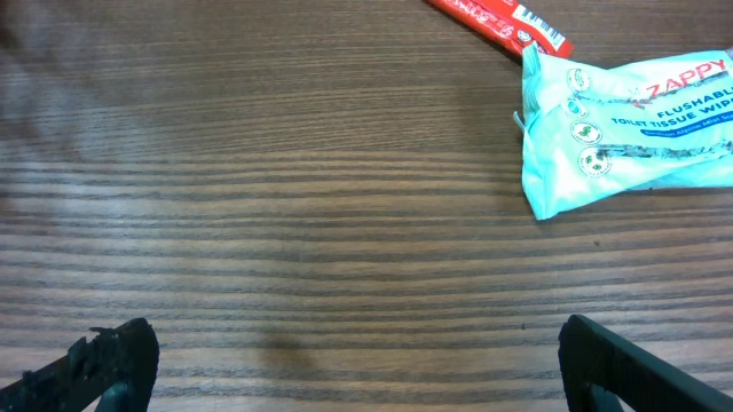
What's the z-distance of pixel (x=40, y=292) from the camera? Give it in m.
Around 0.156 meters.

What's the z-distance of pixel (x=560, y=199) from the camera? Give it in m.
Around 0.169 meters.

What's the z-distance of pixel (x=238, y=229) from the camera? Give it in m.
Around 0.171 meters.

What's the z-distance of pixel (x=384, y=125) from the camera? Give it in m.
Around 0.192 meters.

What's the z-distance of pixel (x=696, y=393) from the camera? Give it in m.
Around 0.060 meters.

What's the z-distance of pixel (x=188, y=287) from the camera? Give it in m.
Around 0.162 meters.

